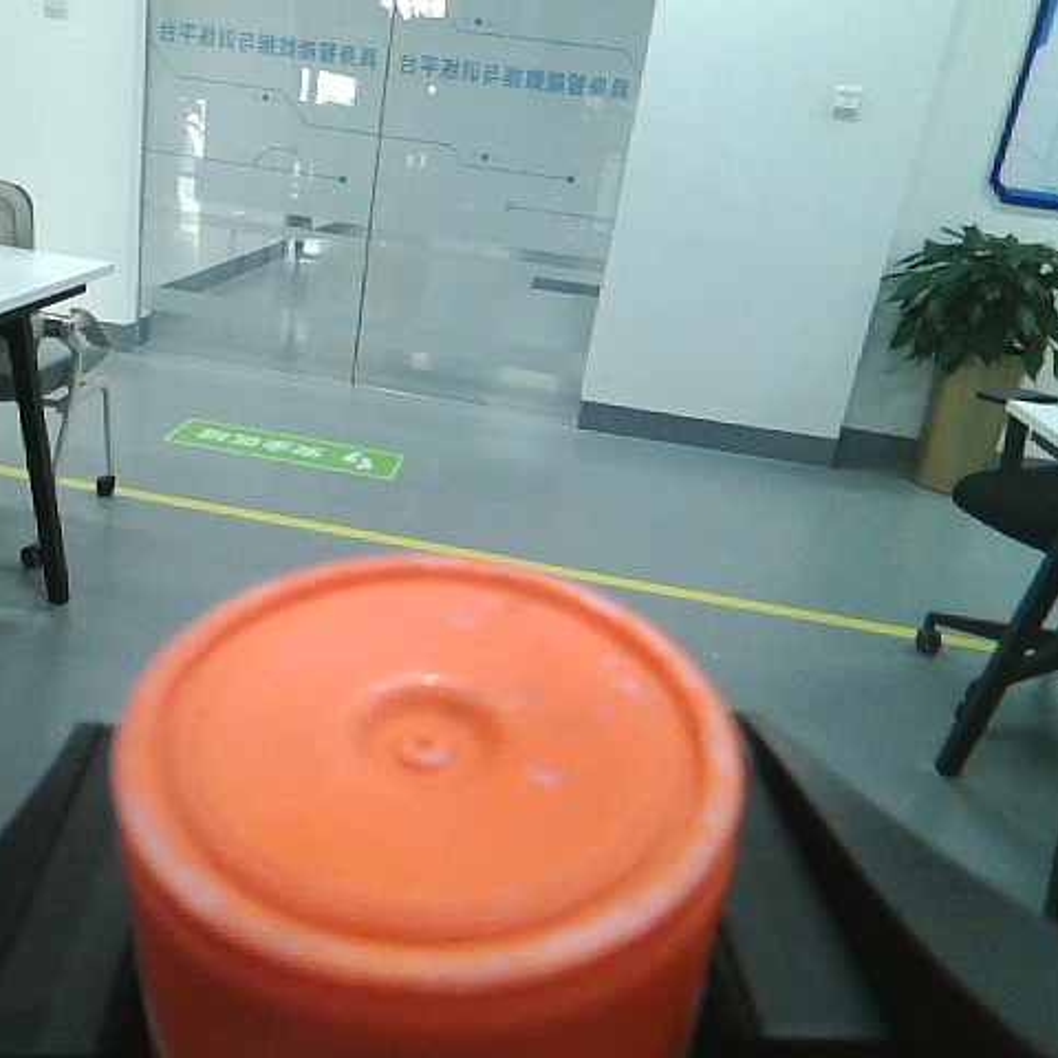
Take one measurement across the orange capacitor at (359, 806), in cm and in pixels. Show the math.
Actual size ≈ 4.3 cm
Opposite edges: (115, 806), (743, 806)
Size in the image = 743 − 115 = 628 px
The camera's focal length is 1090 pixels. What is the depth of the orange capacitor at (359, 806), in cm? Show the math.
Distance from the camera = focal length × actual size ÷ size in the image = 1090 × 4.3 ÷ 628 = 7.5 cm
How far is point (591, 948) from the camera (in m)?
0.07
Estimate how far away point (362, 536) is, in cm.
292.7
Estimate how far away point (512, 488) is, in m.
3.44
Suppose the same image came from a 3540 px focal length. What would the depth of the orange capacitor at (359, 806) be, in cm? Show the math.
Distance from the camera = focal length × actual size ÷ size in the image = 3540 × 4.3 ÷ 628 = 24.2 cm
